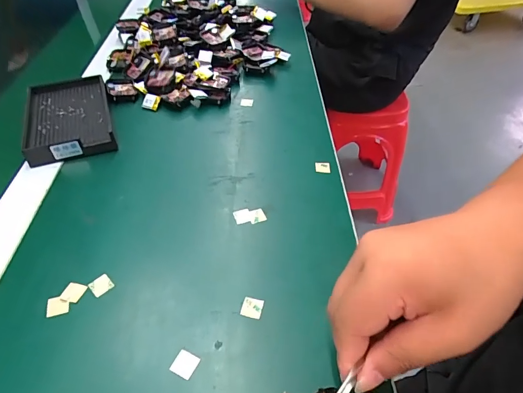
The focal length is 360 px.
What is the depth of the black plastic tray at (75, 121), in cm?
42.9
